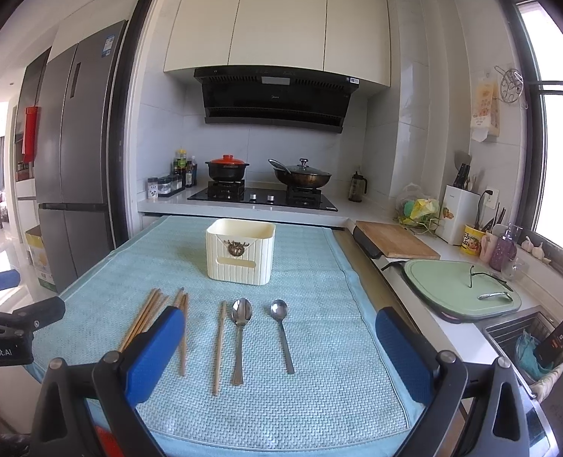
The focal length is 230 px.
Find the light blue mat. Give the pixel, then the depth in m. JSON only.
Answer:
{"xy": [313, 400], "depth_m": 0.268}

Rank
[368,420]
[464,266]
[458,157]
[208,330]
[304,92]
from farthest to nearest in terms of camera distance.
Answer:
[304,92] → [458,157] → [464,266] → [208,330] → [368,420]

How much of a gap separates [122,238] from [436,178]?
1.580m

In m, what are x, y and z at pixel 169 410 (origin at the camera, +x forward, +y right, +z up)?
(0.215, -0.153, -0.246)

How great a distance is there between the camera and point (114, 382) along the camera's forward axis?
1.94 inches

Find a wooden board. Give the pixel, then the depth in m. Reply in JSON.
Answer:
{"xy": [394, 240], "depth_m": 0.728}

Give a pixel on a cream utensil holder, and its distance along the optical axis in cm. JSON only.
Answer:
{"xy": [240, 250], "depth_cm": 52.8}

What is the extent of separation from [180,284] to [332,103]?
4.139 ft

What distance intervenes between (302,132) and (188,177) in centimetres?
80.4

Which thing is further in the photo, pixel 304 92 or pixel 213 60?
pixel 304 92

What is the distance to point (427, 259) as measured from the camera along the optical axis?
61.8 cm

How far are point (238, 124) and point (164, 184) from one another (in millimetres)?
650

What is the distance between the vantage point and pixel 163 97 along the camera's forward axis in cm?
104.7

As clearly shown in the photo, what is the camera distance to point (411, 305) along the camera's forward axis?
44.8 cm

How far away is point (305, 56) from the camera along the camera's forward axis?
0.959m

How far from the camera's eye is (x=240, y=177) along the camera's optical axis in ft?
4.168

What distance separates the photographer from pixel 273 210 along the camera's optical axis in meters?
1.018

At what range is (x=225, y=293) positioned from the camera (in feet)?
1.663

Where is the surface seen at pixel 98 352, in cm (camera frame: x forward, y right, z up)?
(26.5, -32.1, -21.3)

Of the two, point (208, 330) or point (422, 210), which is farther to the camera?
point (422, 210)
